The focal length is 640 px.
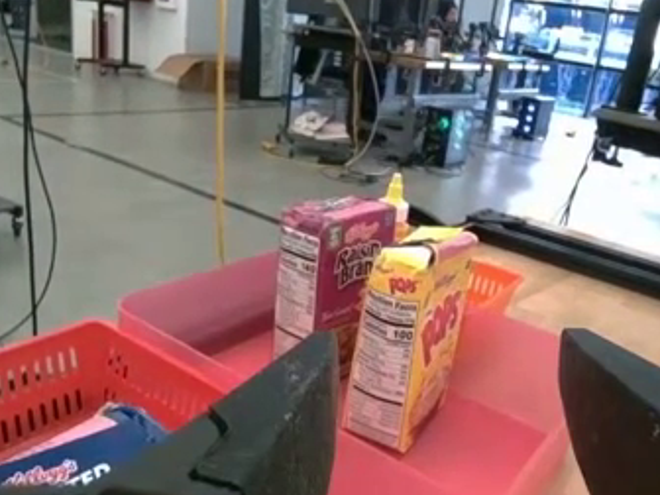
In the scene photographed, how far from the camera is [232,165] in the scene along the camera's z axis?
412.0cm

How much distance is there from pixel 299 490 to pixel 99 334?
0.324 metres

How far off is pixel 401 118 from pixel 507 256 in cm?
410.2

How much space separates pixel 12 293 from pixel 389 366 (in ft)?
7.315

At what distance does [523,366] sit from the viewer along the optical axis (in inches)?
16.55

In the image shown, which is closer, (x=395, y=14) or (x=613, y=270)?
(x=613, y=270)

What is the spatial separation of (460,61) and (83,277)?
3.289m

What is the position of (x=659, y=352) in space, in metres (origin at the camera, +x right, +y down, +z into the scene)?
(0.295, 0.094, 0.545)

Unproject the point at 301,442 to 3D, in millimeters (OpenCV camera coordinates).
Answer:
(-3, 24, 78)

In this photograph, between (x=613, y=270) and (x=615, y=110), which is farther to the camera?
(x=615, y=110)

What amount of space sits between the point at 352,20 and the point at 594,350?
4.128 m

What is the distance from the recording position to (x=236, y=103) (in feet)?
19.358

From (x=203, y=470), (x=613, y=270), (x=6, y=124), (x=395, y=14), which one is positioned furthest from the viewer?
(x=395, y=14)

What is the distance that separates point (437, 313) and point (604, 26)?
5176mm

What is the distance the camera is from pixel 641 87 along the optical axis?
3.771ft

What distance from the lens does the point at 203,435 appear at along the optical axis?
0.070 meters

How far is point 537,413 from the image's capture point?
1.374 feet

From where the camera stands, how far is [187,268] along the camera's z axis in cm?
256.6

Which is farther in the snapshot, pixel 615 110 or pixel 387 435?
pixel 615 110

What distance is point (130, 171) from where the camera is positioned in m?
3.697

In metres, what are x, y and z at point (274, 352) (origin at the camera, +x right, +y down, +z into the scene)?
(-0.040, 0.077, 0.474)

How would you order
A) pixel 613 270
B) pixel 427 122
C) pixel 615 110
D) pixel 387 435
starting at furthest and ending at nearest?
pixel 427 122
pixel 615 110
pixel 613 270
pixel 387 435

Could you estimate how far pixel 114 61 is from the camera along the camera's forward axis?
623.5 cm
